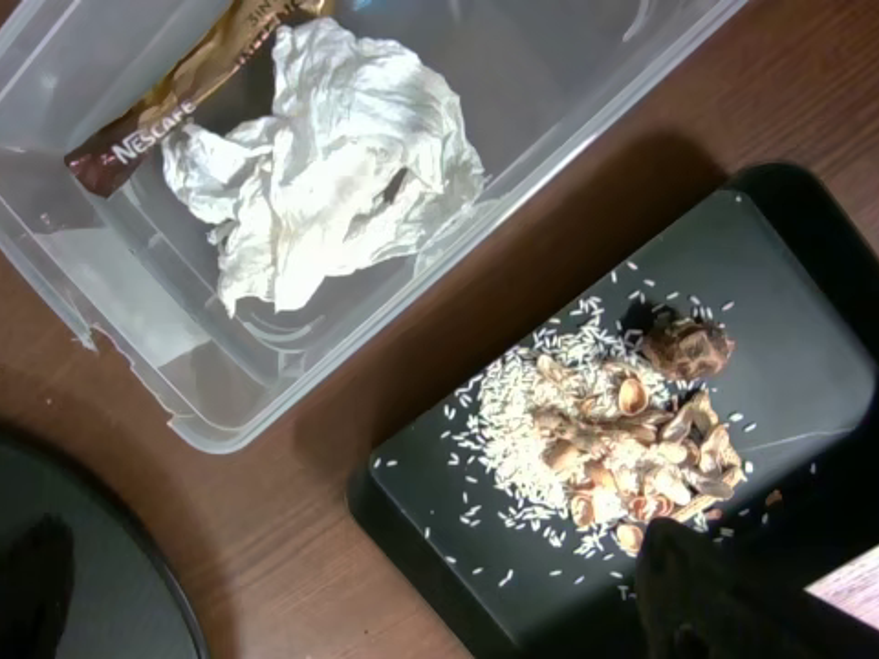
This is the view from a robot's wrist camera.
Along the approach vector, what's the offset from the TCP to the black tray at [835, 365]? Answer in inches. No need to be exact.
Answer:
8 inches.
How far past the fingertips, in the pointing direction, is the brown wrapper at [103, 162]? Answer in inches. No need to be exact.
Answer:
9 inches.
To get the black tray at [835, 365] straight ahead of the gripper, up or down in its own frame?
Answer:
Down.
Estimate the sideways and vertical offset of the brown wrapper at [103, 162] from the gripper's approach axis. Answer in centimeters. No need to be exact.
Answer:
Left 13 centimeters, then up 2 centimeters.
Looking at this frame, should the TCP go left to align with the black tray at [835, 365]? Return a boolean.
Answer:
False
